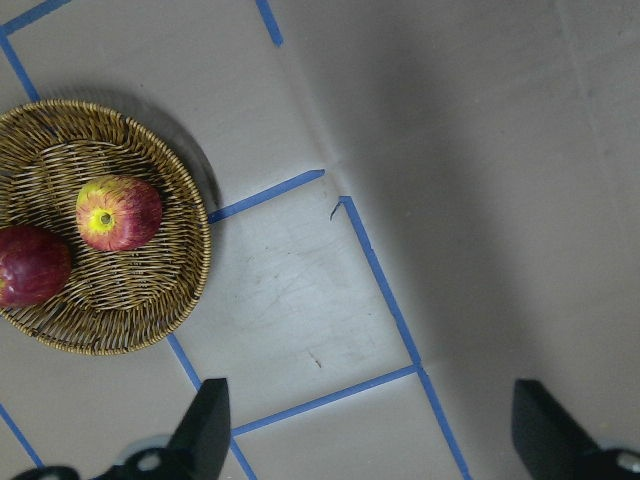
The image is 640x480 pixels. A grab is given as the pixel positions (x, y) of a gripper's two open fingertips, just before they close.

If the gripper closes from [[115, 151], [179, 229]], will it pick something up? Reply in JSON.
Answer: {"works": false, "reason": "slips"}

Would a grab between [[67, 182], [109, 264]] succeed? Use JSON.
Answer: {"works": false, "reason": "slips"}

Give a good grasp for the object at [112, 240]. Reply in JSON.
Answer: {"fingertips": [[92, 170], [157, 246]]}

